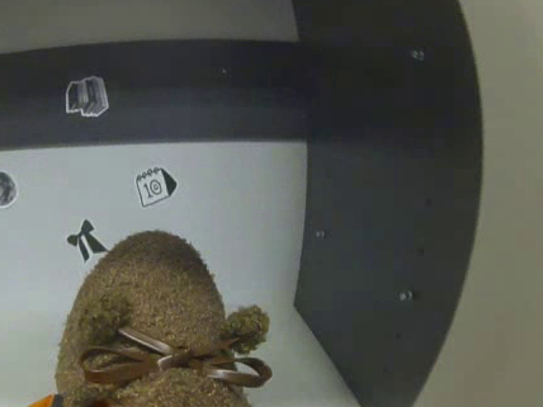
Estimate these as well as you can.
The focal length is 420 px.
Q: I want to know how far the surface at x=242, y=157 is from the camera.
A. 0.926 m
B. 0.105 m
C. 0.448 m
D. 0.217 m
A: C
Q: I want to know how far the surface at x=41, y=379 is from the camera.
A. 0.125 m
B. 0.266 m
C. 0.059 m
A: B
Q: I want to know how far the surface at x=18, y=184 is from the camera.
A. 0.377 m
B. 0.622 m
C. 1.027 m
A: A
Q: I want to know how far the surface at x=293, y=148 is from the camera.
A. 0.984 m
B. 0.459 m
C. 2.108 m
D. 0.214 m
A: B
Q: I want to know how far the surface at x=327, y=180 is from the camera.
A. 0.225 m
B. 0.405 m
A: B
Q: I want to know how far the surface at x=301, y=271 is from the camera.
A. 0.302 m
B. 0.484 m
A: B
